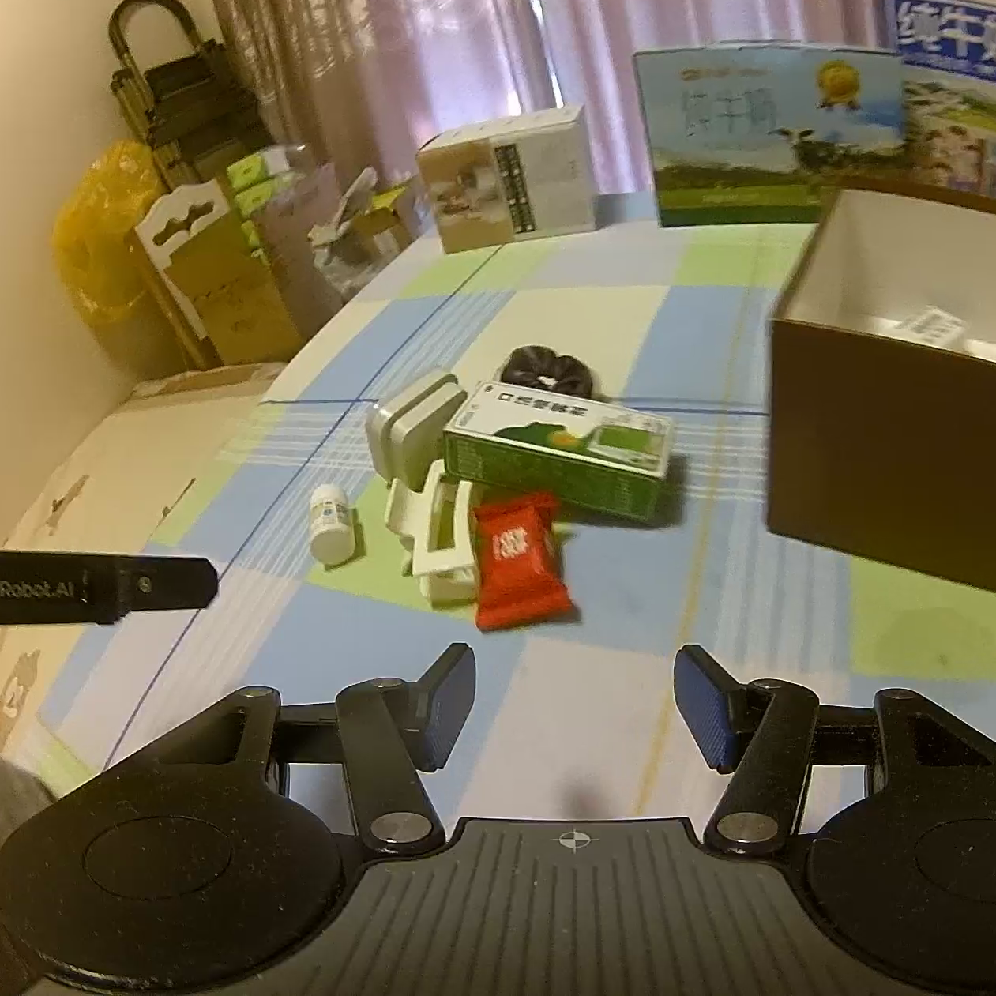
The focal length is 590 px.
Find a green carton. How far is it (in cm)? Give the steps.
Location: (599, 456)
Endpoints: (453, 421), (666, 472)
Apparent size = sqrt((666 - 453)^2 + (472 - 421)^2) = 219 px
Physical size: about 11.2 cm
Distance from the camera = focal length * physical size / apparent size = 590 * 11.2 / 219 = 30.2 cm
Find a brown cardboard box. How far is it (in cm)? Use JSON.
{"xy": [230, 287], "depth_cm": 106.8}
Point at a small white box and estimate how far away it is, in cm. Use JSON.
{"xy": [516, 178], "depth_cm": 56.6}
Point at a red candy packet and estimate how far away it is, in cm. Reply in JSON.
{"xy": [520, 588], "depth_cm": 27.1}
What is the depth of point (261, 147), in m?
1.50
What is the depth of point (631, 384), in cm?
39.6
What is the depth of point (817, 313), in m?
0.30
